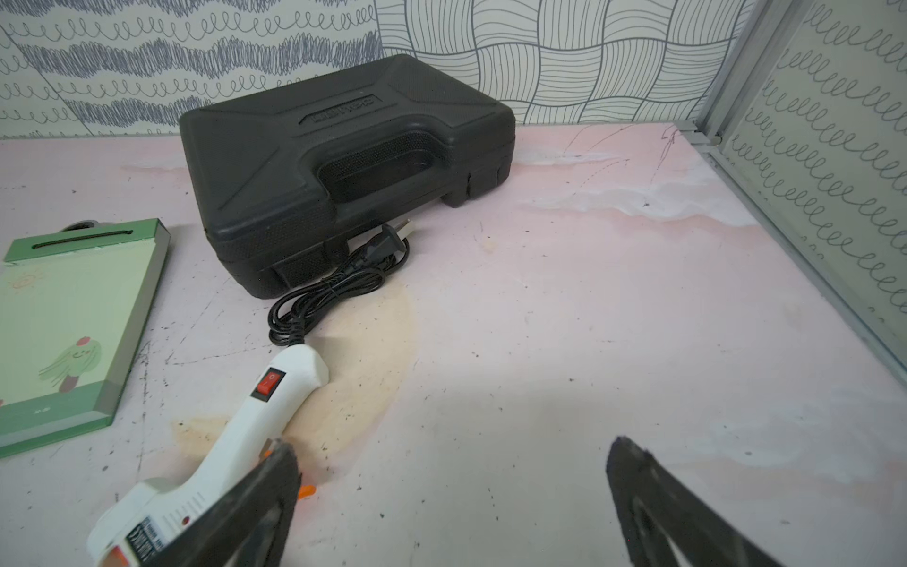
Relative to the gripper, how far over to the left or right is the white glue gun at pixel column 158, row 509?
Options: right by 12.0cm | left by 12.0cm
left by 12.0cm
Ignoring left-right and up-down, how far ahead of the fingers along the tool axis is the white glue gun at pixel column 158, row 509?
1.3cm
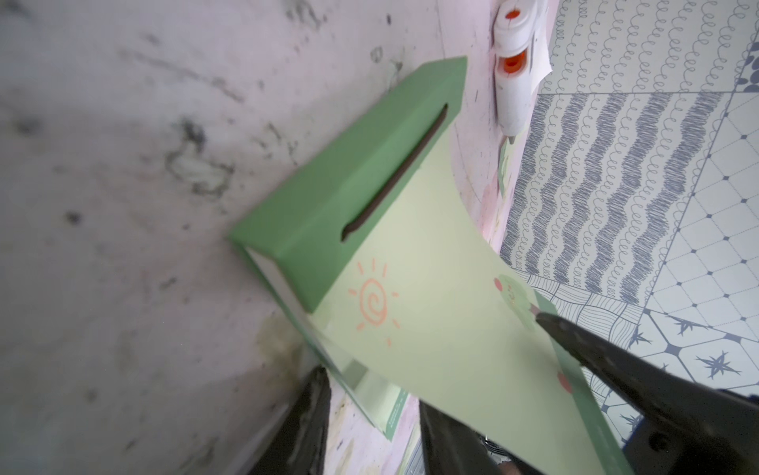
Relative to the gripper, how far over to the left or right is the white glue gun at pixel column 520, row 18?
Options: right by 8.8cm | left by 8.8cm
right by 8.8cm
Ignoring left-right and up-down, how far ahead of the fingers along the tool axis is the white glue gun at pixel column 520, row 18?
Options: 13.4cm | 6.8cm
13.4cm
